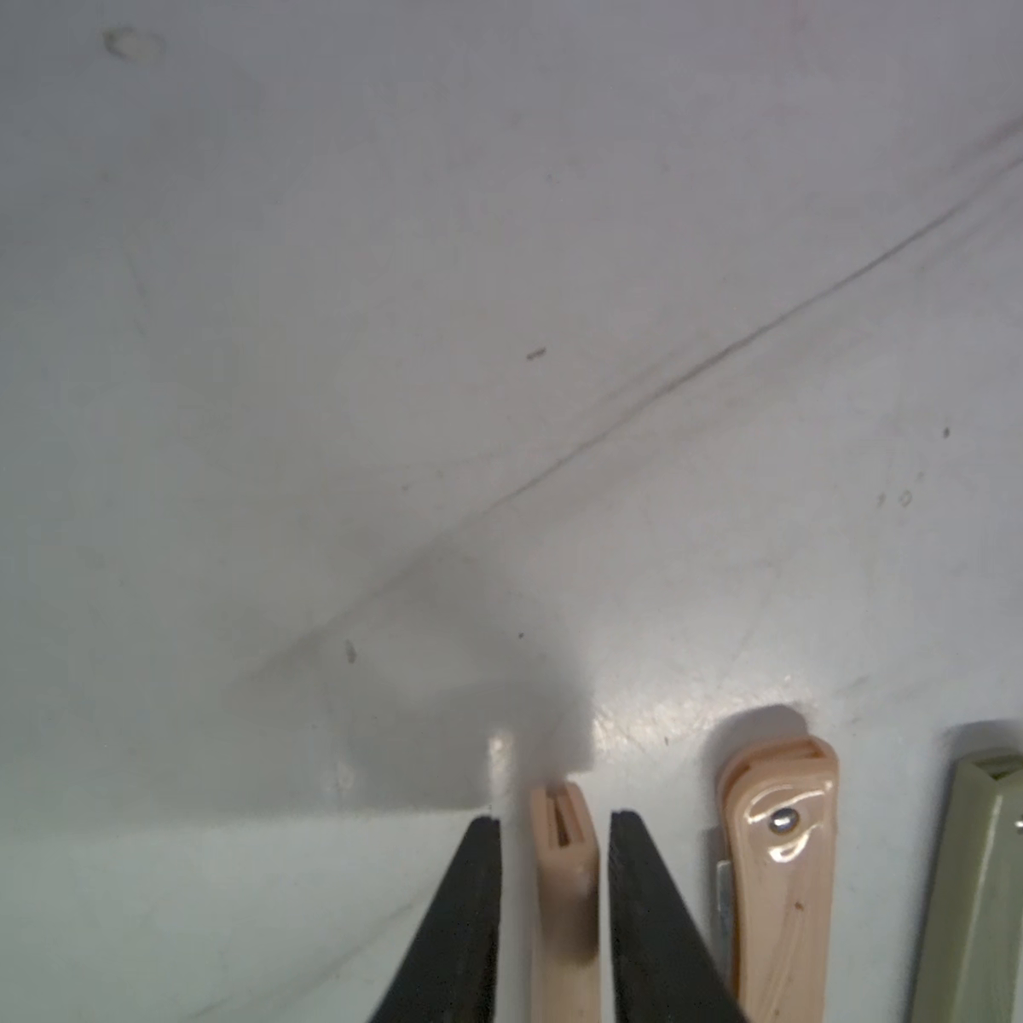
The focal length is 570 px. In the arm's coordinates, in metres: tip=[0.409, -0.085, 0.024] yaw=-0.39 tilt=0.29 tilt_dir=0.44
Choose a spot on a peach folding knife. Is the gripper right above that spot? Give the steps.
Peach folding knife: at (562, 884)
Where the gripper would land: (524, 800)
Error right in the image ≈ 0.001 m
Error up in the image ≈ 0.006 m (measured parallel to the ground, though from here the point appears below the landing spot)
Image right, in the arm's axes = (cos(yaw), sin(yaw)) = (cos(-0.39), sin(-0.39)) = (0.925, -0.380)
Image up, in the arm's axes = (-sin(yaw), cos(yaw)) = (0.380, 0.925)
Move = error right * image right + error up * image up = 0.001 * (0.925, -0.380) + 0.006 * (0.380, 0.925) = (0.003, 0.005) m
Target = tip + move = (0.409, -0.085) + (0.003, 0.005) = (0.412, -0.080) m
Length of the move = sqrt(0.003^2 + 0.005^2) = 0.006 m
Lined up (within 0.02 m)? 0.006 < 0.02, so yes
